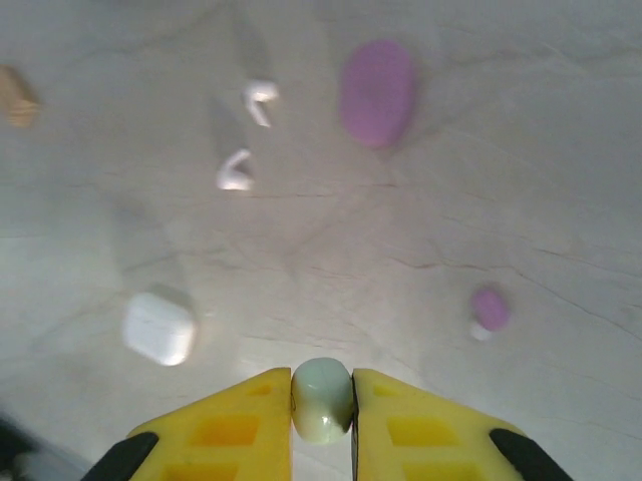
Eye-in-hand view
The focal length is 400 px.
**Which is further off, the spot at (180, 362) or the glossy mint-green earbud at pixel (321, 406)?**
the spot at (180, 362)

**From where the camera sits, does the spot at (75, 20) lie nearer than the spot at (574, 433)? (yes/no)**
no

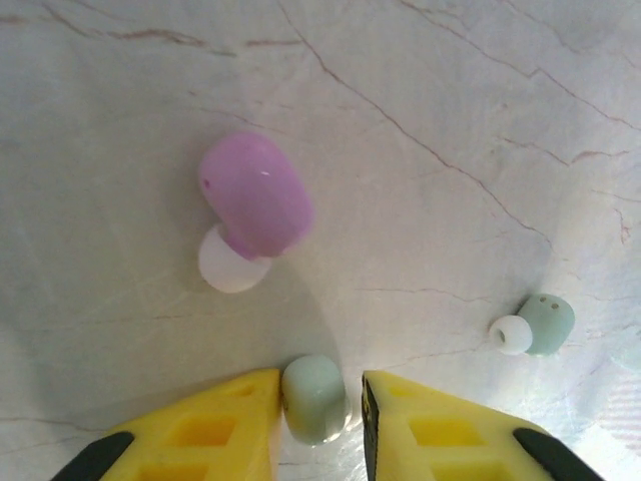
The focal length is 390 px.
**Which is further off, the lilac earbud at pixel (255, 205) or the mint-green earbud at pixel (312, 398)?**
the mint-green earbud

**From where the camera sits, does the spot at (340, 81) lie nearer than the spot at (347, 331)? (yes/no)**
yes

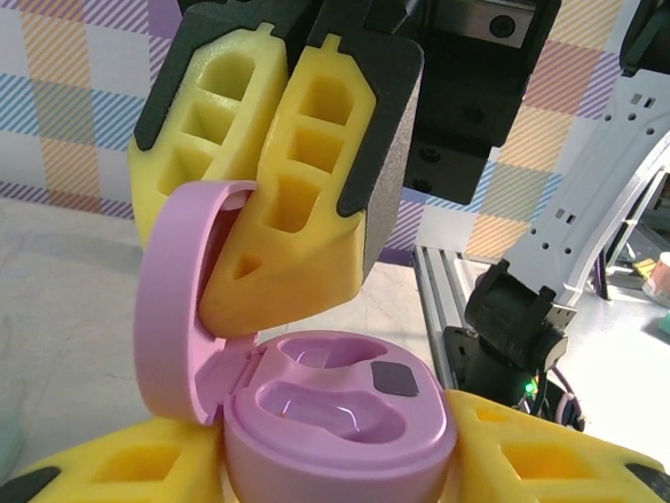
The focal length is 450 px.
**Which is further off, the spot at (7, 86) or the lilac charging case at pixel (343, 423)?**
the spot at (7, 86)

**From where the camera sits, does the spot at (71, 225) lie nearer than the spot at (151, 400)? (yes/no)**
no

